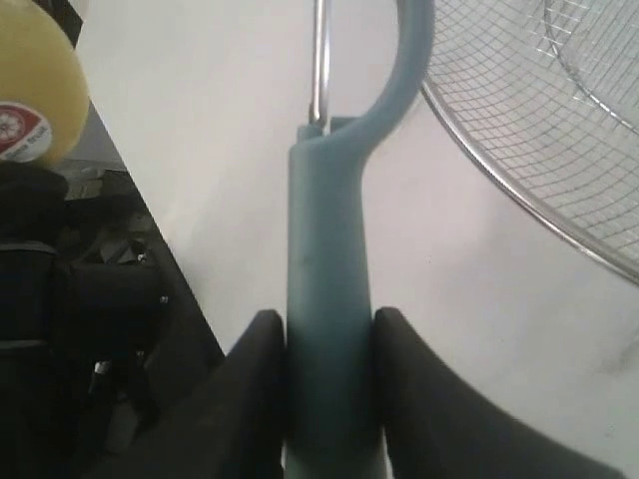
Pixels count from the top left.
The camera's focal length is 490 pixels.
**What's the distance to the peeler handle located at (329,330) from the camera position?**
Approx. 102 mm.

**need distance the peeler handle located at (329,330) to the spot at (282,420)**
Approx. 20 mm.

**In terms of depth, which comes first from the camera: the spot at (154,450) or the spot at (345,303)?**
The spot at (154,450).

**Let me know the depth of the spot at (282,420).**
Approx. 101 mm.

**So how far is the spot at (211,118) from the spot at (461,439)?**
Approx. 477 mm.

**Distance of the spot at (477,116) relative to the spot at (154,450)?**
Approx. 253 mm.

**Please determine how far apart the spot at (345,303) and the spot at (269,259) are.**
Approx. 294 mm.

